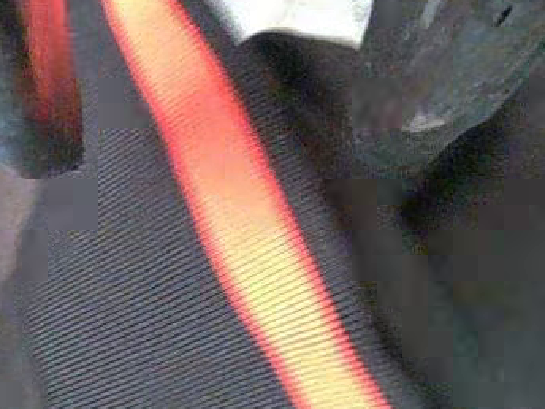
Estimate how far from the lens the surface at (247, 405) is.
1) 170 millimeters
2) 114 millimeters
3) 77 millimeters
2
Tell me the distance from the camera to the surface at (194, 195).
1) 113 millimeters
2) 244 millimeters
1
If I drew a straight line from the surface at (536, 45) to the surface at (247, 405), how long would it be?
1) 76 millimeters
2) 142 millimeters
1
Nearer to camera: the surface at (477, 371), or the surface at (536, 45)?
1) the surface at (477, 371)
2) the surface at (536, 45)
2
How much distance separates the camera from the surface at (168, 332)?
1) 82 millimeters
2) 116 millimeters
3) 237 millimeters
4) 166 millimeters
2
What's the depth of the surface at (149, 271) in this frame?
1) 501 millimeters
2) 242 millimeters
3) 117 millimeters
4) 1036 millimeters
3
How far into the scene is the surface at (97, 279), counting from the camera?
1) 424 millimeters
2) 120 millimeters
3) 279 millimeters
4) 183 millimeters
2
